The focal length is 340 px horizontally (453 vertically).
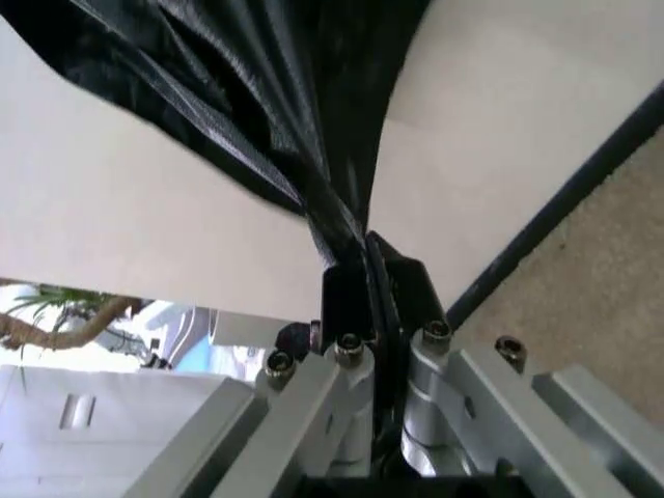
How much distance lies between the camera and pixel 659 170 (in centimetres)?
45.1

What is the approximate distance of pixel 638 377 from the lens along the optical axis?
446 mm

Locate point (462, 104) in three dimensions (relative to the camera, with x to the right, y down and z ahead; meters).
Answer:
(0.164, -0.133, 0.411)

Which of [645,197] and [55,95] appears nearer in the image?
[55,95]

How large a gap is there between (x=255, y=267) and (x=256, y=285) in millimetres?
40

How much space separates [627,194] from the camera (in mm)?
482

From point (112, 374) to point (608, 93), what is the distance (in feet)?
4.103

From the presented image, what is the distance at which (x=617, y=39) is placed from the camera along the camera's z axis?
380mm

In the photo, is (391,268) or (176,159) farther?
(176,159)

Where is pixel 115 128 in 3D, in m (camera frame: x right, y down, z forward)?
(-0.243, -0.104, 0.384)

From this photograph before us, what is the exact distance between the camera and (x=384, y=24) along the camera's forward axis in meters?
0.303

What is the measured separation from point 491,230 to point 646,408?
26.4cm

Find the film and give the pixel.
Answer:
(259, 93)

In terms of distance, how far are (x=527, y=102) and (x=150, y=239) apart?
0.534 meters

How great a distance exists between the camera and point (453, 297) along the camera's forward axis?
27.06 inches

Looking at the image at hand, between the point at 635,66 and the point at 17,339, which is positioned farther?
the point at 17,339

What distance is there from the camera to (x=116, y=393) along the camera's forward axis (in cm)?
100.1

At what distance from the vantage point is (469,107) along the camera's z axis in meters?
0.414
